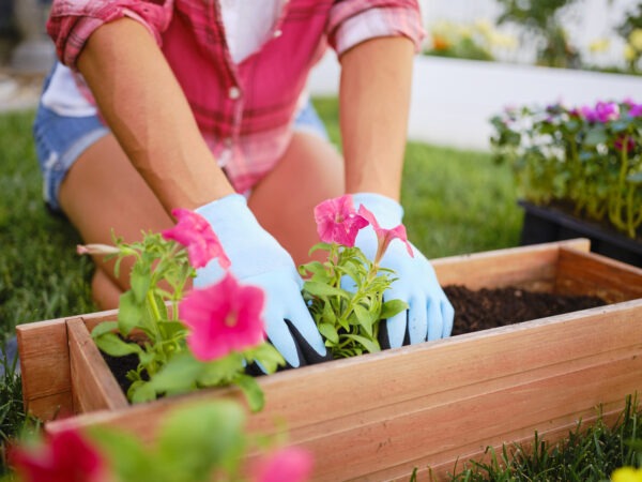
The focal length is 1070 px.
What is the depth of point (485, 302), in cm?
128.7
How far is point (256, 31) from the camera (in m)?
1.40
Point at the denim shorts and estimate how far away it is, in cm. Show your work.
Pixel: (89, 130)
Edges: (35, 149), (320, 119)
Size in pixels = sqrt((320 - 35)^2 + (149 - 119)^2) = 287 px
Real size ≈ 39.5 cm
Distance from the camera = focal length * real size / size in pixels = 1070 * 39.5 / 287 = 147.3 cm
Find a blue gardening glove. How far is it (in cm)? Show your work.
Pixel: (266, 275)
Edges: (215, 200), (316, 361)
Size in pixels = sqrt((316 - 215)^2 + (361 - 200)^2) = 190 px
Real size ≈ 19.2 cm
Distance from the camera = focal length * real size / size in pixels = 1070 * 19.2 / 190 = 108.1 cm
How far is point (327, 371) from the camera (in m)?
0.97
